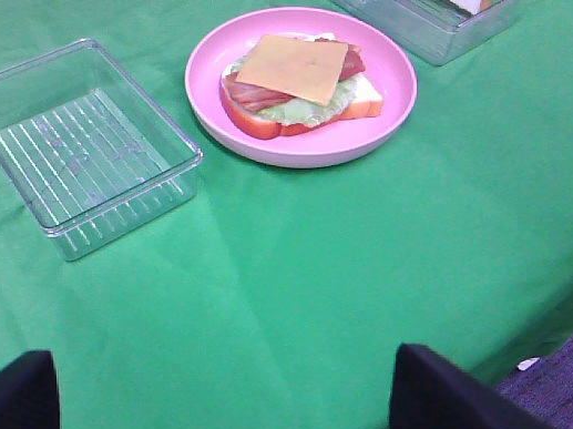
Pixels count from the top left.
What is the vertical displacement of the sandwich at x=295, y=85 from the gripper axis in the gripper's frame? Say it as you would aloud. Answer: up three centimetres
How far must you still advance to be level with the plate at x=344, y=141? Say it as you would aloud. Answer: thirty-nine centimetres
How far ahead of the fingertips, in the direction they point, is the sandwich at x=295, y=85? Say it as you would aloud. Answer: forty-one centimetres
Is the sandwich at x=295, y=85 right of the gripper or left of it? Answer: right
